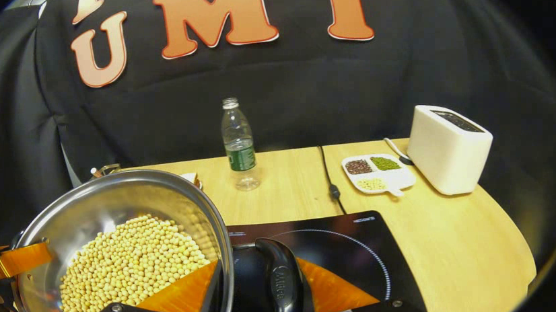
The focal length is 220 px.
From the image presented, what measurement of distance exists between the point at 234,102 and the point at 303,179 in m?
0.259

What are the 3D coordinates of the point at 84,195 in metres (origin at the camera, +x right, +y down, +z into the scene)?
(-0.239, 0.053, 0.184)

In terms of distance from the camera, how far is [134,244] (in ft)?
0.605

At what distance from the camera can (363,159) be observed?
53.8cm

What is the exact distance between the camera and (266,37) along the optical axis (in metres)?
0.558

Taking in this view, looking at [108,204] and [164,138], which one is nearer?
[108,204]

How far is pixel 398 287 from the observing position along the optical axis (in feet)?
0.586

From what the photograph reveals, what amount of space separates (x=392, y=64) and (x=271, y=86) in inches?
16.81

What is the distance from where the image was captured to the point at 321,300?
79 mm

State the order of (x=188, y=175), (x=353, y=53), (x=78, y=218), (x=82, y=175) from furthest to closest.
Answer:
(x=82, y=175) > (x=353, y=53) > (x=188, y=175) > (x=78, y=218)

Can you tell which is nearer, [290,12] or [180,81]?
[290,12]

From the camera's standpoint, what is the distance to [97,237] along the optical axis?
7.26 inches

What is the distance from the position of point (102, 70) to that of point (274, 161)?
73.0 centimetres

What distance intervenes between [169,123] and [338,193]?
0.599m

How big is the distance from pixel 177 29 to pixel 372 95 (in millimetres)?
670

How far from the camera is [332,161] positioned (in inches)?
22.60

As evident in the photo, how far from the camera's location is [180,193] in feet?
0.594

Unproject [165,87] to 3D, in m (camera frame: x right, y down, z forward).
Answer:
(-0.360, -0.261, 0.606)

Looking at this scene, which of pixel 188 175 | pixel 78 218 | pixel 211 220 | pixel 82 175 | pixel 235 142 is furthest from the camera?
pixel 82 175

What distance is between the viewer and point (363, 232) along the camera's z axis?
27.5 centimetres

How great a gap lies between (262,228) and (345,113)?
538 millimetres

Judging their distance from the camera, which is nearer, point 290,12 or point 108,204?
point 108,204

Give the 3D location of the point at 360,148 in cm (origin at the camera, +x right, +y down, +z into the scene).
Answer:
(25.2, -2.9, 62.7)
